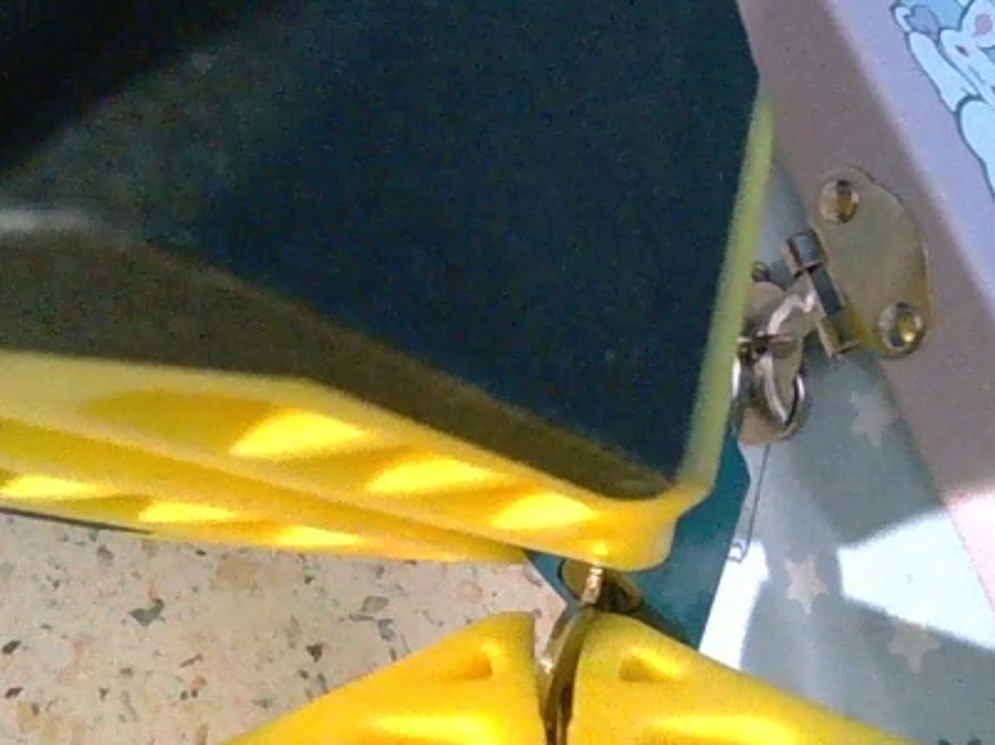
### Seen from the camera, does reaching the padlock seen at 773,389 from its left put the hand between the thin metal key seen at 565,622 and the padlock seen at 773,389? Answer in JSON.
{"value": "yes"}

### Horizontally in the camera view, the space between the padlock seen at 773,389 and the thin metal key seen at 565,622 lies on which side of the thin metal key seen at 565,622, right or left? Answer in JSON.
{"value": "right"}

